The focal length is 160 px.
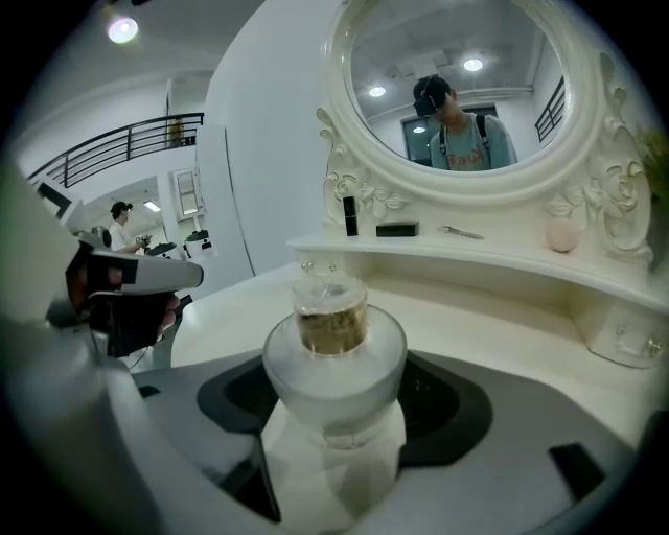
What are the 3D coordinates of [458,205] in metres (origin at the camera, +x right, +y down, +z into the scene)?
(0.189, -0.100, 0.200)

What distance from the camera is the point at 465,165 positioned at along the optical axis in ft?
0.63

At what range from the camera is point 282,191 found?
58.8 centimetres

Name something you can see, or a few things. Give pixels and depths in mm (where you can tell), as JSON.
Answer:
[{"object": "lipstick", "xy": [350, 216], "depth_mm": 286}, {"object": "small container", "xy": [332, 355]}, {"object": "black box", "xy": [396, 229], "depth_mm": 232}, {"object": "raised shelf", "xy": [503, 260]}, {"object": "oval mirror", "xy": [464, 89]}, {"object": "pink ball", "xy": [561, 237]}]

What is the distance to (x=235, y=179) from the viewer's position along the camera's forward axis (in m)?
1.02

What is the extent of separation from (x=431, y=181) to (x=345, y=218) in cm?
16.3

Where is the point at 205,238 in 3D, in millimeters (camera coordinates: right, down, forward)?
(-1984, -474, 1980)

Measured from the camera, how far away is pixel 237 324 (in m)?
0.24

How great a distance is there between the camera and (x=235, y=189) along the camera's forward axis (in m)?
1.09

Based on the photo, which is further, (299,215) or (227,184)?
(227,184)

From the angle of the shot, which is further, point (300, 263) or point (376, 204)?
point (300, 263)

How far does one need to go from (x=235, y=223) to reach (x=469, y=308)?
154.5cm

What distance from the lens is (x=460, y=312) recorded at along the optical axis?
18.0 cm

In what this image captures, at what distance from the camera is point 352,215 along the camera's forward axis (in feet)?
0.93

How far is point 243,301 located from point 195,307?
6.08 inches

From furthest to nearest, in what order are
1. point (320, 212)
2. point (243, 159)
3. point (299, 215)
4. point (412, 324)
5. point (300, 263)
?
point (243, 159) > point (299, 215) > point (320, 212) > point (300, 263) > point (412, 324)

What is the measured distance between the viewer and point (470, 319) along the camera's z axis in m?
0.17

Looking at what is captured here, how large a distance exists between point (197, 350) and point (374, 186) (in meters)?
0.44
